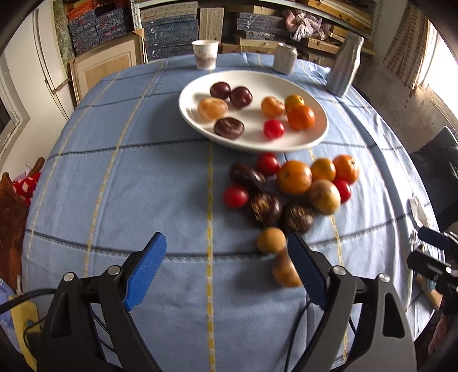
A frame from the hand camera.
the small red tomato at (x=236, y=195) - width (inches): 1.1
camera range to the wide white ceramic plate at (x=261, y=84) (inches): 13.1
